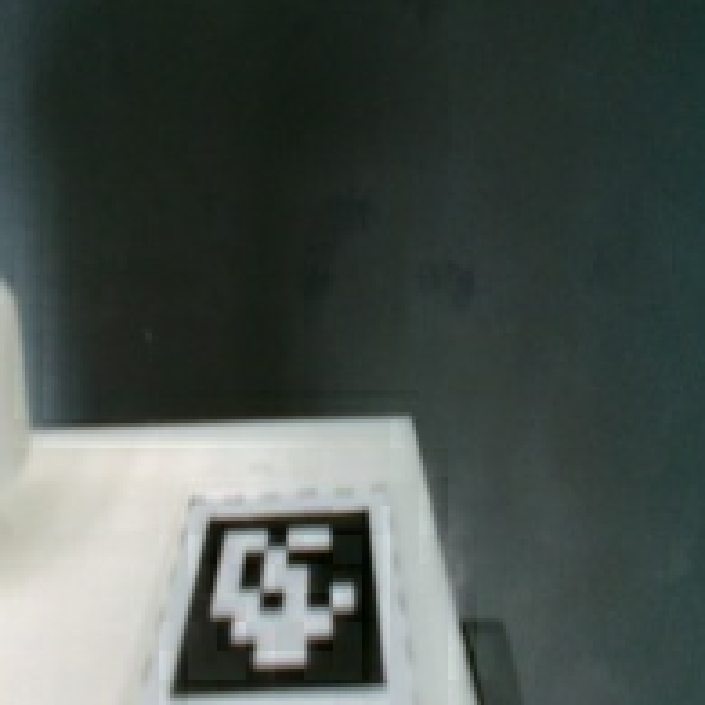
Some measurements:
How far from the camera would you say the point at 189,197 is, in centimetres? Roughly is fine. Approximately 13 centimetres.
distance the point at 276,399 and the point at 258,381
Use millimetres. The distance is about 5 millimetres.
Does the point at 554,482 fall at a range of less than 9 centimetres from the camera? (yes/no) No
